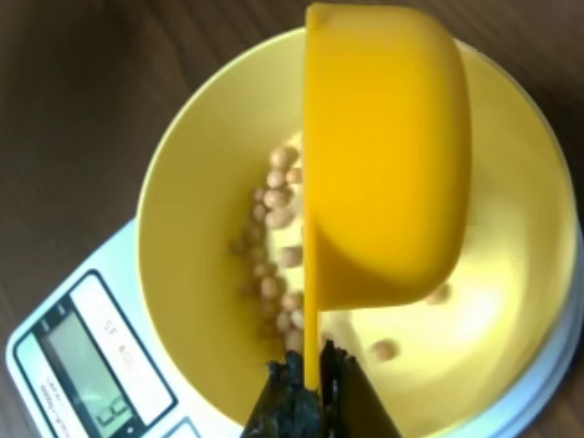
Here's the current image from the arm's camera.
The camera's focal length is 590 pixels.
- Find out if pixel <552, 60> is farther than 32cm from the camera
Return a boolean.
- False
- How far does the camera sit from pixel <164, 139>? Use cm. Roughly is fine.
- Roughly 18cm.
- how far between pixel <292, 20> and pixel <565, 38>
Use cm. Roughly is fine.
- Estimated: 12cm.
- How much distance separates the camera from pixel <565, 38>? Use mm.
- 235mm from the camera.
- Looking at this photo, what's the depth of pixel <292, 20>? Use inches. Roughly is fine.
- Maybe 11in.
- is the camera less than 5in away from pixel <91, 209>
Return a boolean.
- False
